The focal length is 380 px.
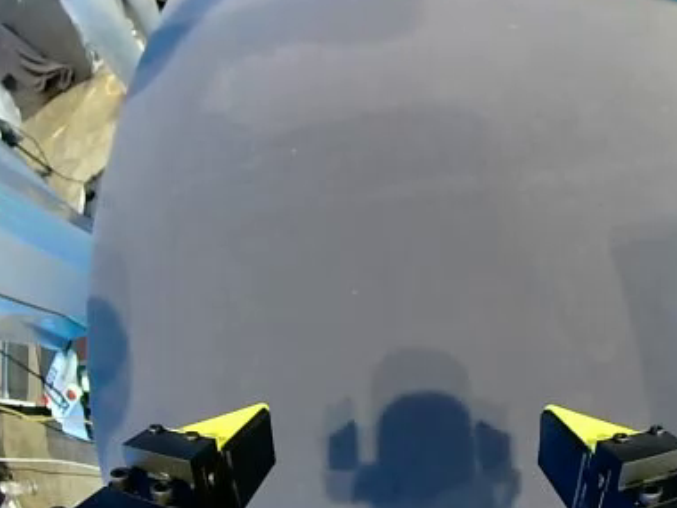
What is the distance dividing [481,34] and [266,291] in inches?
13.59

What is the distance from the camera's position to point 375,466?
23.3cm

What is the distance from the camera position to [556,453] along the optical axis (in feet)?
0.270

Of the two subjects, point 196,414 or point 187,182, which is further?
point 187,182

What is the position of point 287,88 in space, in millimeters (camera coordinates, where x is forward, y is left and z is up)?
(362, 58, 171)

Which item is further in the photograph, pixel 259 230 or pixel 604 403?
pixel 259 230

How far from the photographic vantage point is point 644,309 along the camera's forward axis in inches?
8.66

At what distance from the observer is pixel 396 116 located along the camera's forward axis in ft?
1.056

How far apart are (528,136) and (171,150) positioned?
1.174 feet

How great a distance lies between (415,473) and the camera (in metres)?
0.225

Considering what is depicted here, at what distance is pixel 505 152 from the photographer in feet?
0.946

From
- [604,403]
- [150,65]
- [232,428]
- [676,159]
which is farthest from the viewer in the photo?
[150,65]

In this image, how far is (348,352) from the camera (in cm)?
26.4

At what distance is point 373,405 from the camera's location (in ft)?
0.813

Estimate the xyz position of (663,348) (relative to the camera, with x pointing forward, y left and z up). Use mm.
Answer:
(205, -252, -73)

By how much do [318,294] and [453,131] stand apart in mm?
181

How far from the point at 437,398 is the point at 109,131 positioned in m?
2.035

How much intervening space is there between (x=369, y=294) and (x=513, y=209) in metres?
0.132

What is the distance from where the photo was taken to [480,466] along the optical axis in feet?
0.711

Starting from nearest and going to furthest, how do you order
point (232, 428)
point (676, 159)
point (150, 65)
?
point (232, 428), point (676, 159), point (150, 65)

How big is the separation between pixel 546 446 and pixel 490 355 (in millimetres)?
156

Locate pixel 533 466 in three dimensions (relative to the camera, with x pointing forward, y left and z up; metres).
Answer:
(0.207, -0.132, -0.151)

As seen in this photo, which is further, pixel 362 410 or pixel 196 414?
pixel 196 414
